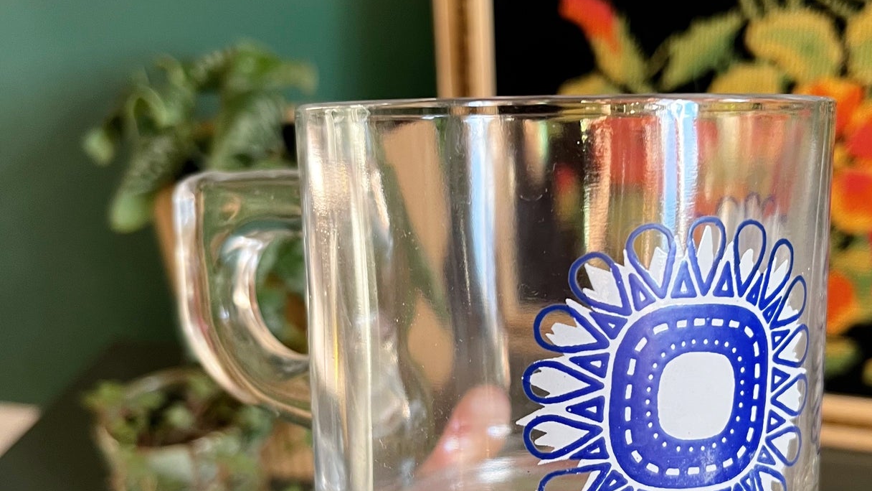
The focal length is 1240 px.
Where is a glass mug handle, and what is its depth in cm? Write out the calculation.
Pixel: (231, 281)
Edge pixels: (221, 174), (256, 402)
Apparent size = sqrt((256 - 221)^2 + (402 - 174)^2) = 231 px
True size: about 3.9 cm
Distance = focal length * true size / apparent size = 1240 * 3.9 / 231 = 20.9 cm
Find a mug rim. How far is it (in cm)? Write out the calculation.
Pixel: (565, 106)
Edge pixels: (295, 110), (834, 102)
Apparent size = sqrt((834 - 295)^2 + (110 - 102)^2) = 539 px
True size: about 7.0 cm
Distance = focal length * true size / apparent size = 1240 * 7.0 / 539 = 16.1 cm
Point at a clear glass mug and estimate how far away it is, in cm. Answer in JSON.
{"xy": [548, 360], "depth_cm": 16.3}
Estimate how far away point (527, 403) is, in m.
0.17
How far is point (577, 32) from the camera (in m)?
0.31
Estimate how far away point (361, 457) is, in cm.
18.4
